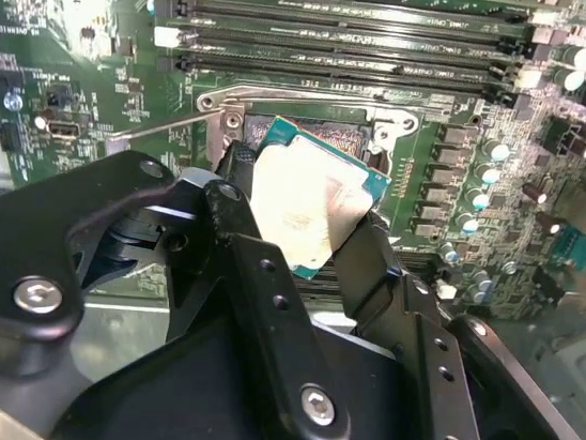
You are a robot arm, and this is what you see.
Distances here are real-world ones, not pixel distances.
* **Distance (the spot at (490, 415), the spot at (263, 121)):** 143 millimetres
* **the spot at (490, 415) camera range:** 99 millimetres
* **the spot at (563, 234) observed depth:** 238 millimetres
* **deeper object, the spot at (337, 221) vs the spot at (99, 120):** the spot at (99, 120)
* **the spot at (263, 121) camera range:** 193 millimetres
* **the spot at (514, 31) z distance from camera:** 178 millimetres
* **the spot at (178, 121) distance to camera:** 195 millimetres
